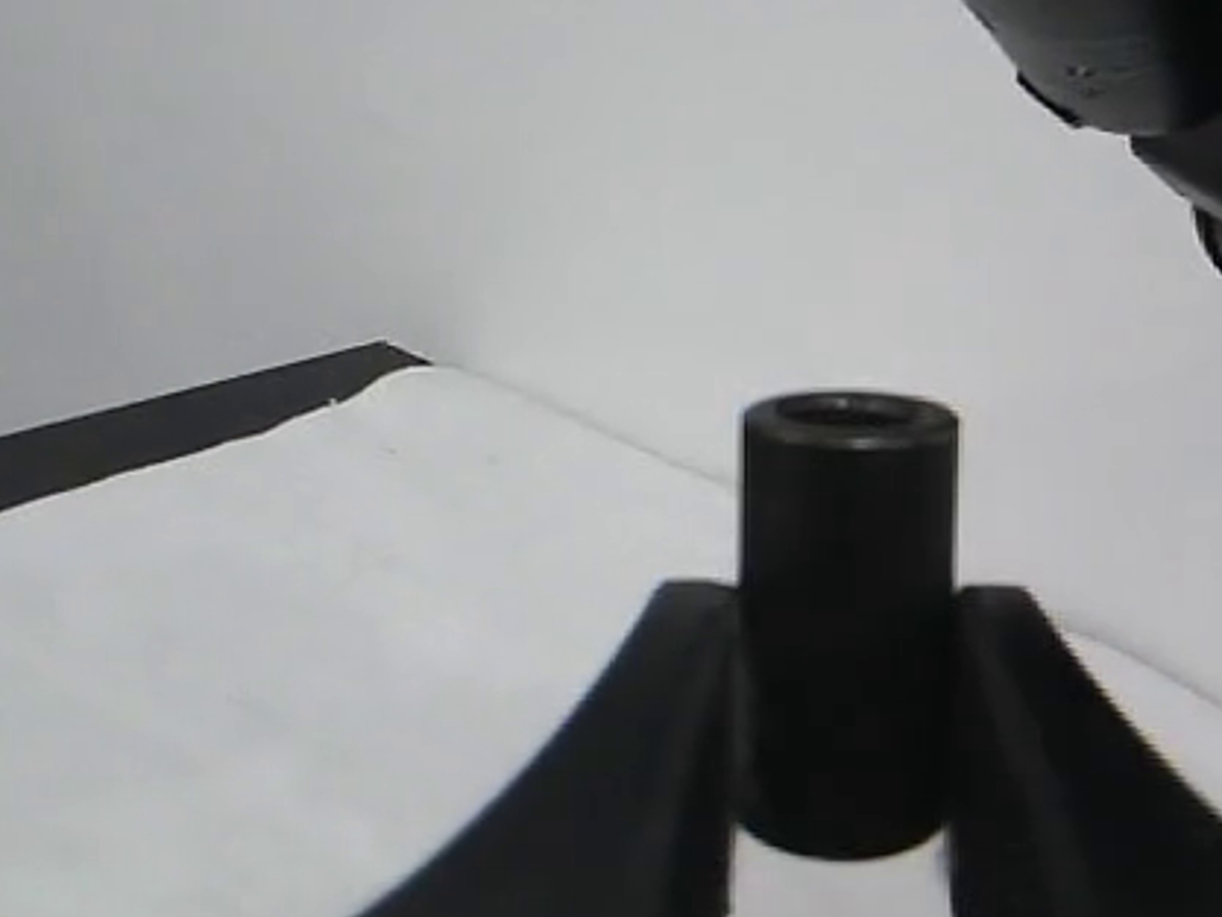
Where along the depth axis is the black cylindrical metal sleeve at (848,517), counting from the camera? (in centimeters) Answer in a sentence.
From the lens, the black cylindrical metal sleeve at (848,517) is about 10.5 cm away.
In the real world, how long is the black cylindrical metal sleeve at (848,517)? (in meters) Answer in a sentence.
The true length of the black cylindrical metal sleeve at (848,517), not its pixel size, is 0.035 m.
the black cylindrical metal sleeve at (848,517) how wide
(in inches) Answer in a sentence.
Edge to edge, the black cylindrical metal sleeve at (848,517) spans 0.6 in.
